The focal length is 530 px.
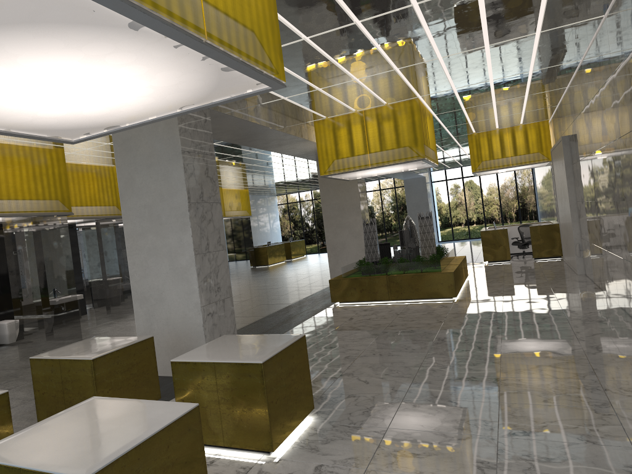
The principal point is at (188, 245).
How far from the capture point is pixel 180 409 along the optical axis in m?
4.72

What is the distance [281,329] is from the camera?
551 inches

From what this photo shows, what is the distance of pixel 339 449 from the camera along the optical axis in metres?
6.20

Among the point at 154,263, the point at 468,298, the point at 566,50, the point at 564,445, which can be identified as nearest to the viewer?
the point at 564,445

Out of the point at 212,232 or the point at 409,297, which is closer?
the point at 212,232

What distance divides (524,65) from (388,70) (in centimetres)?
385

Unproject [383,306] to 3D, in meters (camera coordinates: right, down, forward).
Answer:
(5.83, 1.83, 15.71)

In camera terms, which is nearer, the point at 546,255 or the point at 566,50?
the point at 566,50

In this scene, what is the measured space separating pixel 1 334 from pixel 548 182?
27136mm

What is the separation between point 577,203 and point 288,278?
1358 centimetres

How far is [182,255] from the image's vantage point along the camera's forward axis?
10.2m

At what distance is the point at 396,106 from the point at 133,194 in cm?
906

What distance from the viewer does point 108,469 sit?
3726 millimetres

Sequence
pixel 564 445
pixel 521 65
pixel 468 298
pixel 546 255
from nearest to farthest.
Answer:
1. pixel 564 445
2. pixel 521 65
3. pixel 468 298
4. pixel 546 255

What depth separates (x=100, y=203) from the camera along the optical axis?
64.7ft

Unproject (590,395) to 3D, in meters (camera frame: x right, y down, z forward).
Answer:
(5.26, 1.97, 6.89)

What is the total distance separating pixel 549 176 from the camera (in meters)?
26.1

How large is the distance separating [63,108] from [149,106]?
0.92 meters

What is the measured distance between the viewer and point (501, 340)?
1022 centimetres

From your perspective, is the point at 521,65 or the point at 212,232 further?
the point at 521,65

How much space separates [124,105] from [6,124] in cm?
133

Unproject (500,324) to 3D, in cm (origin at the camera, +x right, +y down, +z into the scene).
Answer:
(682, 175, 1152)

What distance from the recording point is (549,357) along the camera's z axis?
8.74 m
